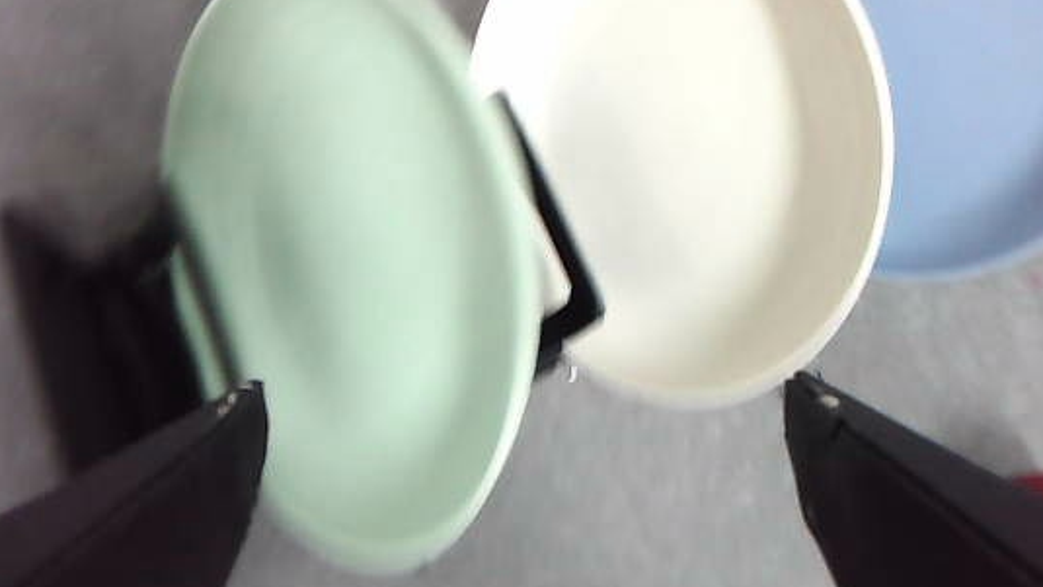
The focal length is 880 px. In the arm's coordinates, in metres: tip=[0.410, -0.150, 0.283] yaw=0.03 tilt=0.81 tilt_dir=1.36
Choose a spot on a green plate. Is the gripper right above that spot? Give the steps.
Green plate: pixel (342, 172)
Spot straight below the gripper: (401, 519)
Offset right in the picture ≈ -0.028 m
Offset up in the picture ≈ 0.116 m
Picture right, in the arm's axes = (cos(yaw), sin(yaw)) = (cos(0.03), sin(0.03)) = (1.000, 0.030)
Picture up, in the arm's axes = (-sin(yaw), cos(yaw)) = (-0.030, 1.000)
Move = offset right × picture right + offset up × picture up = -0.028 × (1.000, 0.030) + 0.116 × (-0.030, 1.000) = (-0.031, 0.115) m
Target = tip + move = (0.410, -0.150) + (-0.031, 0.115) = (0.379, -0.035) m
Distance to move = √((-0.031)² + 0.115²) = 0.119 m
Lined up (within 0.02 m)? 0.119 ≥ 0.02, so no
